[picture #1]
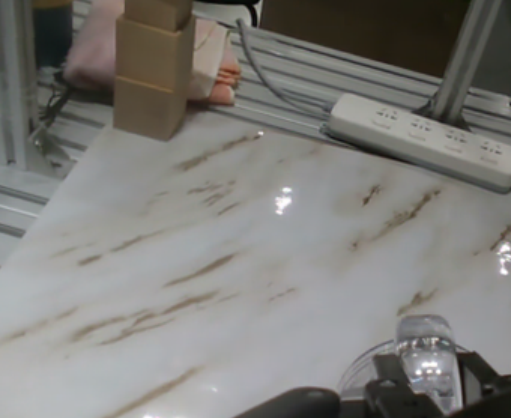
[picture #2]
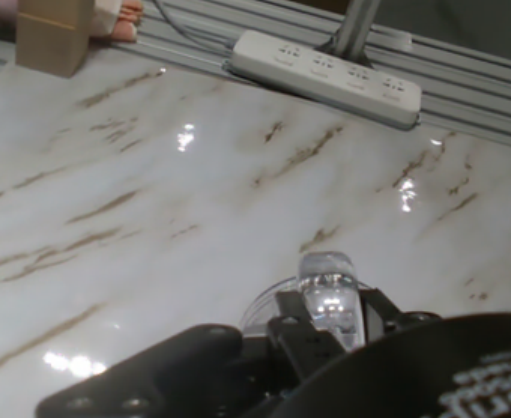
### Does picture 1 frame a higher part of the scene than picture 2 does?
yes

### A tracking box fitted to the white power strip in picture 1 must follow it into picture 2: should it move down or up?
up

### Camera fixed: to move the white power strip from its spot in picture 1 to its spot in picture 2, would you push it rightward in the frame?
no

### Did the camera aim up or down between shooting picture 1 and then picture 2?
down

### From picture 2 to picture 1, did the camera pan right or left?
left

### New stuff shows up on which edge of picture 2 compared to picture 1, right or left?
right

